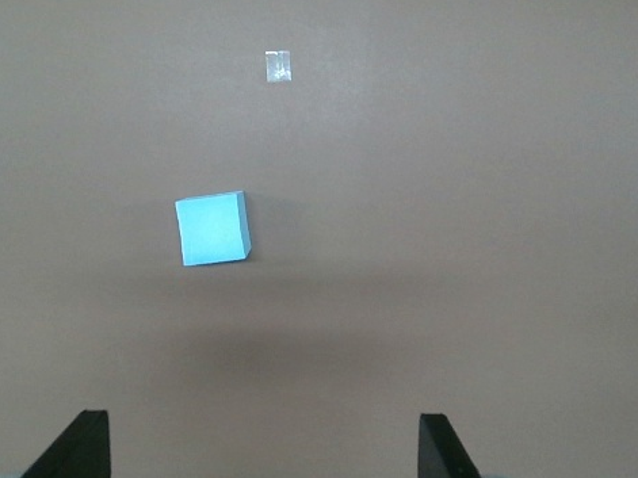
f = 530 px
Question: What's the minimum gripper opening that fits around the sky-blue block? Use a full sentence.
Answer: A gripper closing on the sky-blue block needs an opening of about 6 centimetres.

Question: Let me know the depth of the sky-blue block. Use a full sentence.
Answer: From the look of it, the sky-blue block is 49 centimetres from the camera.

